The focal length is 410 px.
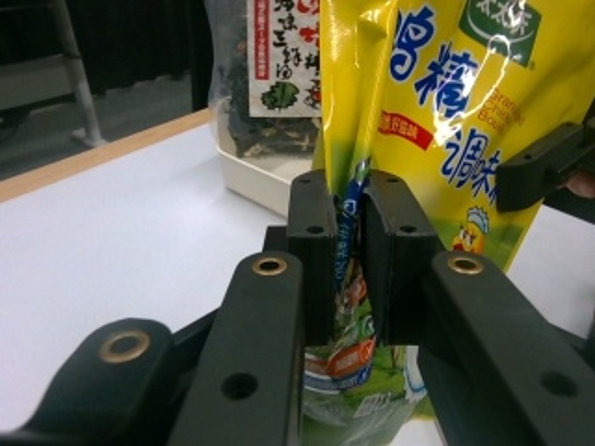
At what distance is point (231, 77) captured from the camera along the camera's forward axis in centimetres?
38.0

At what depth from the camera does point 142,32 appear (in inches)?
86.48

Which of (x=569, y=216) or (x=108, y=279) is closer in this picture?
(x=108, y=279)

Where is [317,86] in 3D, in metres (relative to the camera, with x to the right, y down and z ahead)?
(0.019, -0.130, 0.384)

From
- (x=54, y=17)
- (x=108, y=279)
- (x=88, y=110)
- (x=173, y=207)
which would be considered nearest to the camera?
(x=108, y=279)

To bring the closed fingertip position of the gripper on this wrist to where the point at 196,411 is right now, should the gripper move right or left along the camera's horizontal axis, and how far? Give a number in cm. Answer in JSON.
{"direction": "left", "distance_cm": 2.3}

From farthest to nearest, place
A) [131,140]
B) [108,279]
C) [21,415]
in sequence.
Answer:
[131,140] → [108,279] → [21,415]

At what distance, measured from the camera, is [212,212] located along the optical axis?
415 mm

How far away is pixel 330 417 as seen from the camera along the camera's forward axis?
0.126 meters

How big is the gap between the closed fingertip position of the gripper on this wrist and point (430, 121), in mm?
52

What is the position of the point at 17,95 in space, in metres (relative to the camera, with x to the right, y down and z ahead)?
(-1.060, -0.484, 1.584)

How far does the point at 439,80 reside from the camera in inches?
5.22

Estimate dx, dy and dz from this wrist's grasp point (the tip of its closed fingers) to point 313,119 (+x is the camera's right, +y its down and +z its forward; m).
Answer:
(0.006, -0.099, 0.298)

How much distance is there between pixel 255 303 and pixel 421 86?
0.099 m

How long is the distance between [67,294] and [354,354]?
28.4cm

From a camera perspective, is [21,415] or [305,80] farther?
[305,80]

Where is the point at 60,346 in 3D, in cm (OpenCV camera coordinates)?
(-16.1, 8.4, 28.3)

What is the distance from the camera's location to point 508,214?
0.157 meters

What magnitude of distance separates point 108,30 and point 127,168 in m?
1.983

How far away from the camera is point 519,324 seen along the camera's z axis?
0.194 feet

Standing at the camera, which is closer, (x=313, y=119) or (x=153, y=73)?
(x=313, y=119)

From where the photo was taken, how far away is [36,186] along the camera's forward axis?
451 millimetres

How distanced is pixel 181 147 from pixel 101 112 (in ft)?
6.142

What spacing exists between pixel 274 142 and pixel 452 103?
29.4 cm

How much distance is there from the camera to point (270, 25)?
13.96 inches

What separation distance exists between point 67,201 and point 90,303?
0.491 feet

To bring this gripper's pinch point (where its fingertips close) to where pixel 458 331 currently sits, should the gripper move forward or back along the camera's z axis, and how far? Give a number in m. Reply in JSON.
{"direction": "back", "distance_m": 0.044}
